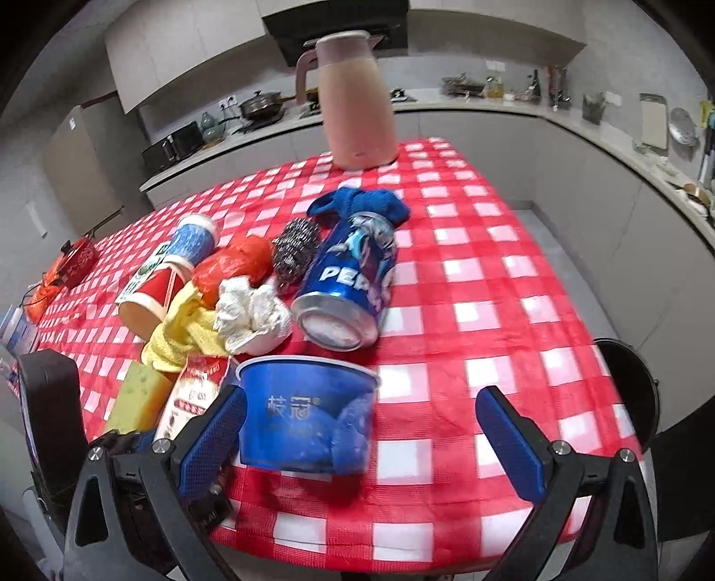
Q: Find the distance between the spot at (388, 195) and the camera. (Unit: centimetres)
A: approx. 29.0 centimetres
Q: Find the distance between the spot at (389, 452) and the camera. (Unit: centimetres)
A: approx. 15.5 centimetres
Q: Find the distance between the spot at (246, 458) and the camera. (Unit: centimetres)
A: approx. 11.1 centimetres
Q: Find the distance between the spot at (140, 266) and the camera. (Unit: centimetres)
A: approx. 37.7 centimetres
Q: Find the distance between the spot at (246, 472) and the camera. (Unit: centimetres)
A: approx. 15.6 centimetres
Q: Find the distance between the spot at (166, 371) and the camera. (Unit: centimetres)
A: approx. 20.6 centimetres
